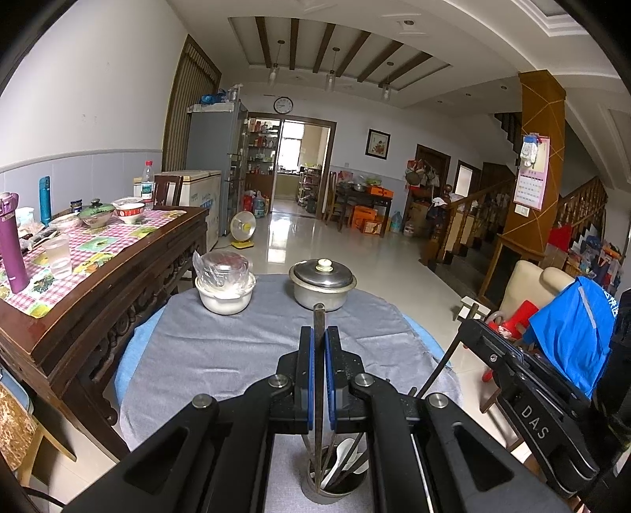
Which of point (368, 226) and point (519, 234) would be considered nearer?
point (519, 234)

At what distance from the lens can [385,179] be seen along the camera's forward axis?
4.67 m

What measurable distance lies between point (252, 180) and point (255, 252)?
7.585 feet

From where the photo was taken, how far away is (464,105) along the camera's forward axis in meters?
3.09

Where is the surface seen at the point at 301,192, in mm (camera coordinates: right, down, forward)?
(-288, -1712, 5109)

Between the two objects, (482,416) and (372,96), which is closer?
(482,416)

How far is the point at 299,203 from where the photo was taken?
205.62 inches

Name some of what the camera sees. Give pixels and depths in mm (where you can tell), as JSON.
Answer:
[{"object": "dark chopstick", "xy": [318, 355]}, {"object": "grey-clothed tabletop", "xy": [221, 355], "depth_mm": 517}, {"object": "white spoon", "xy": [340, 456], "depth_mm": 258}]

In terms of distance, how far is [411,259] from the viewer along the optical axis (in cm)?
342.9

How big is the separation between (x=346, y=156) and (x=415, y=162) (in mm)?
1556

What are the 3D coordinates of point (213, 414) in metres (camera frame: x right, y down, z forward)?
(-0.032, 0.045, 0.062)

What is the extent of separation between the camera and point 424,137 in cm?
432.1

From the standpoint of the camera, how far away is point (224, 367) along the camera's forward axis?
48.6 centimetres

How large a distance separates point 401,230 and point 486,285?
122.79 inches

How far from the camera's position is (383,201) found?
4.19 m

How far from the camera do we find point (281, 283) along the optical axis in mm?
894

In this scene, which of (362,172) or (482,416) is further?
(362,172)

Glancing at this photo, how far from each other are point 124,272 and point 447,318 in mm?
2341
